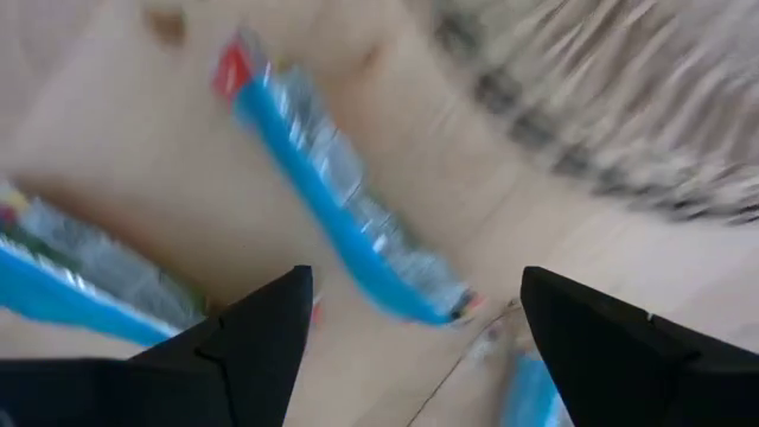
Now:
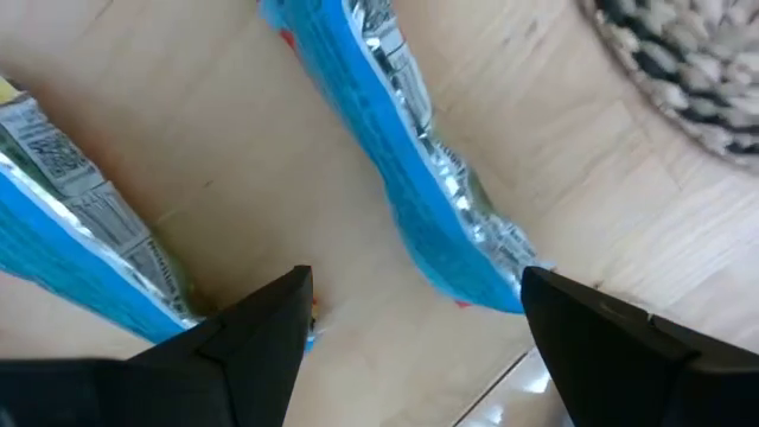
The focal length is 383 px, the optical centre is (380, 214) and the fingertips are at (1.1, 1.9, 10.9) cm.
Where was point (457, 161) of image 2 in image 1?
[386, 210]
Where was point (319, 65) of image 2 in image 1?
[274, 151]
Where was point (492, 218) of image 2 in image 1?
[415, 252]
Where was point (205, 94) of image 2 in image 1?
[193, 176]
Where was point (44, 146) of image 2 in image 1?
[59, 233]
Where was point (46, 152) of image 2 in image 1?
[61, 237]
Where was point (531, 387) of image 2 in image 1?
[470, 389]
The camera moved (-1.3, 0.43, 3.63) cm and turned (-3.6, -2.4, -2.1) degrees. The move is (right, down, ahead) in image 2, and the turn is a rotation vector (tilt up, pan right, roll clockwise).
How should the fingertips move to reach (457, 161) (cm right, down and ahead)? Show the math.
Match in image 1: (386, 210)
Lens distortion: small
Without the rotation = (386, 210) rotated by (3.6, 2.4, 2.1) degrees = (403, 186)
Disparity in x = 403 − 457 = -54 px
Pixels from centre = 403 − 380 = 23 px
Depth = (focal length × move right − pixels from centre × move ahead) / disparity = (383 × (-1.3) − 23 × 3.63) / (-54) = (-497.9 − 83.49) / (-54) = -581.39 / (-54) = 10.8 cm
Right of the camera = (x − centre x) × depth / focal length = (457 − 380) × 10.8 / 383 = 2.2 cm
Down from the camera = (y − centre y) × depth / focal length = (161 − 214) × 10.8 / 383 = -1.5 cm
Offset = (right, down, depth) − fingertips = (2.2, -1.5, 10.8) − (1.1, 1.9, 10.9) = (1.1, -3.4, -0.1) cm
Between the fingers? no
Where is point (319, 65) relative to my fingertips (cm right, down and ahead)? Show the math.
Match in image 1: (274, 151)
Lens distortion: small
Without the rotation = (274, 151) rotated by (3.6, 2.4, 2.1) degrees = (293, 123)
Disparity in y = 123 − 65 = 58 px
Pixels from centre = 123 − 214 = -91 px
Depth = (focal length × move down − pixels from centre × move ahead) / disparity = (383 × 0.43 − (-91) × 3.63) / 58 = (164.69 − (-330.33)) / 58 = 495.02 / 58 = 8.5 cm
Right of the camera = (x − centre x) × depth / focal length = (319 − 380) × 8.5 / 383 = -1.4 cm
Down from the camera = (y − centre y) × depth / focal length = (65 − 214) × 8.5 / 383 = -3.3 cm
Offset = (right, down, depth) − fingertips = (-1.4, -3.3, 8.5) − (1.1, 1.9, 10.9) = (-2.5, -5.2, -2.4) cm
Between the fingers? no
